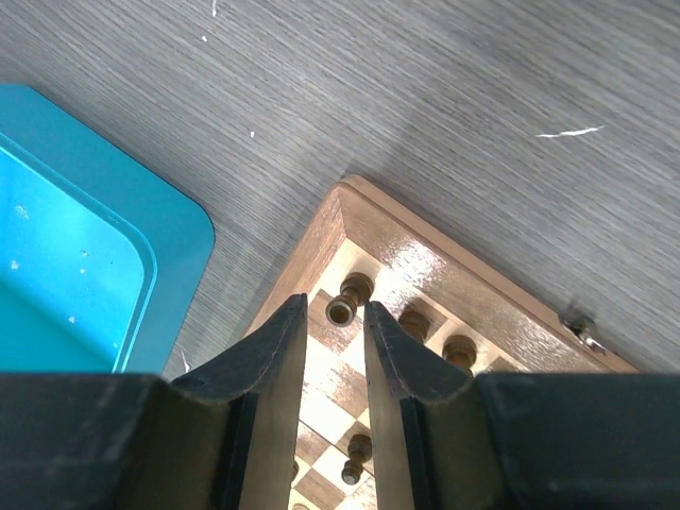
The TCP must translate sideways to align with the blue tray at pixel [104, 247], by 170 millimetres to the left.
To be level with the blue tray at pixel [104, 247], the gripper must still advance 114 millimetres.
